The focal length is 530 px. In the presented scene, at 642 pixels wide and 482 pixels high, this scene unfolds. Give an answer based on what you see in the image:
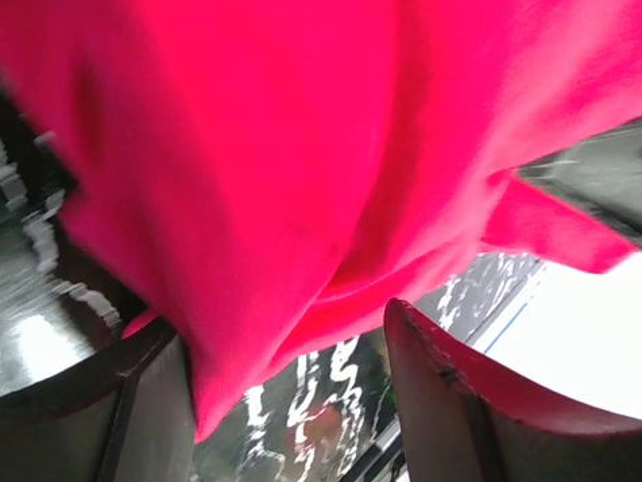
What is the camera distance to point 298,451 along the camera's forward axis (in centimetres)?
35.8

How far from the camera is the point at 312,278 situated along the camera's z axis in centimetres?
12.6

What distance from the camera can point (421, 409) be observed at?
0.348ft

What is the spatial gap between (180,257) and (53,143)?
43mm

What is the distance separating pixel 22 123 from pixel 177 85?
0.044m

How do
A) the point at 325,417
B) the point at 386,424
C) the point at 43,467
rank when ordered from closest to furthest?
1. the point at 43,467
2. the point at 325,417
3. the point at 386,424

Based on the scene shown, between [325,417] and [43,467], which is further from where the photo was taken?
[325,417]

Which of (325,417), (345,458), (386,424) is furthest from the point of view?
(386,424)

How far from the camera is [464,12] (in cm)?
10.4

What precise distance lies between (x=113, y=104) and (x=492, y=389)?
88 millimetres

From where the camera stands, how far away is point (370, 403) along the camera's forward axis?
0.429 meters

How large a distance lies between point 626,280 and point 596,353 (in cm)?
14.9

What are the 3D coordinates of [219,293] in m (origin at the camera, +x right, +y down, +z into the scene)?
(-0.024, 0.012, 0.121)

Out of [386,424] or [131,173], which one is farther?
[386,424]

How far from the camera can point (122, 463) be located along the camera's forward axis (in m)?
0.075

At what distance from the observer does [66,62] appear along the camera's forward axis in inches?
4.00

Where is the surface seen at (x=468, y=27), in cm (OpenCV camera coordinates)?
(3.0, -4.3, 10.5)

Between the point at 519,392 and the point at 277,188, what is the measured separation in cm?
6.2

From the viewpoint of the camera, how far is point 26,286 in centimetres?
13.7

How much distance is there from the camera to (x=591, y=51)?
0.121m

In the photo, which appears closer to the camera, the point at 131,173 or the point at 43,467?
the point at 43,467

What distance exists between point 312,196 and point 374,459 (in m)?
0.479

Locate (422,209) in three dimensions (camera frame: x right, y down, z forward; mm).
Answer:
(24, -7, 125)
